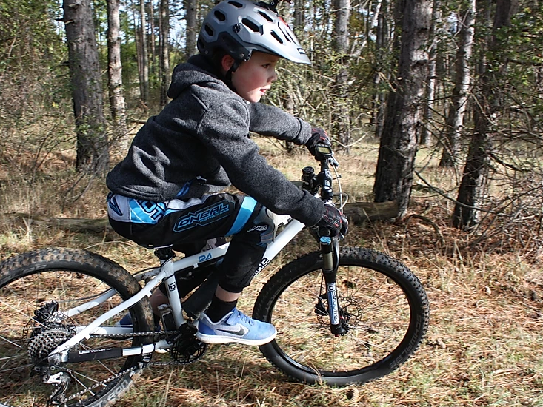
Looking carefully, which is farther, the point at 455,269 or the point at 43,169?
the point at 43,169

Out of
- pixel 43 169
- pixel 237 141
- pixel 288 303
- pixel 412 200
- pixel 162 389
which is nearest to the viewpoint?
pixel 237 141

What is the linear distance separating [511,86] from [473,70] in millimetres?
634

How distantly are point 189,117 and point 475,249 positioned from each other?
3.32 meters

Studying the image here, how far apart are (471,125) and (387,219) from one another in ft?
3.91

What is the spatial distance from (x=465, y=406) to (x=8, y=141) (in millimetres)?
6284

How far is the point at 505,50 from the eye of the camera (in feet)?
14.5

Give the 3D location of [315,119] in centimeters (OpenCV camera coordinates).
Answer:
(80, -155, 942)

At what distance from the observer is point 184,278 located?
2.86 metres

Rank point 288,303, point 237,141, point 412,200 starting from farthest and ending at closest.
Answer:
point 412,200 > point 288,303 > point 237,141

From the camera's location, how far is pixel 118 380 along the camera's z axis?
2696 millimetres

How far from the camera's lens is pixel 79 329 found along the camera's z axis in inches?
99.0

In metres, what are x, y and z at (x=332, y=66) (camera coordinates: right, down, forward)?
(1.08, -2.44, 9.10)

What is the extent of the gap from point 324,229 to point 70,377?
157 cm

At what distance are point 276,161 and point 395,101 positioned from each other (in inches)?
199

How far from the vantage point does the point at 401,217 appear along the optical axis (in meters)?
5.27

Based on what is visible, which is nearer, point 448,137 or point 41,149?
point 448,137

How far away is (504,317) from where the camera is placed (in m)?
3.84

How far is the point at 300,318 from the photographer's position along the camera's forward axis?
3.63 m

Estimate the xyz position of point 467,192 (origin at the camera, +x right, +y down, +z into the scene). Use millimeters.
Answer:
(1864, -99, 4916)

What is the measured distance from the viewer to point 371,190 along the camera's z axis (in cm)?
720

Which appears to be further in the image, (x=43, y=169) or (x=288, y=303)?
(x=43, y=169)

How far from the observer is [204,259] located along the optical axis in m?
2.67
